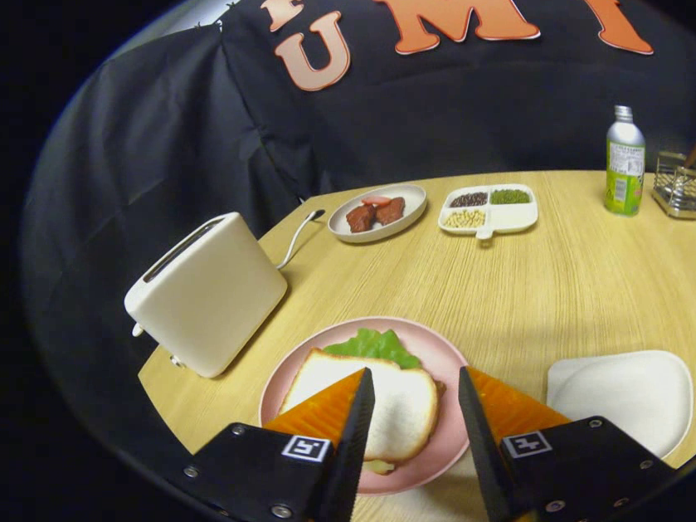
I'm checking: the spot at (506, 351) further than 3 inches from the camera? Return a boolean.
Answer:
true
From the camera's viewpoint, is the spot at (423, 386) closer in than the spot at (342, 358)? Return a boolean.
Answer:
true
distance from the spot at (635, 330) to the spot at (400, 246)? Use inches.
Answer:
approximately 14.1 inches
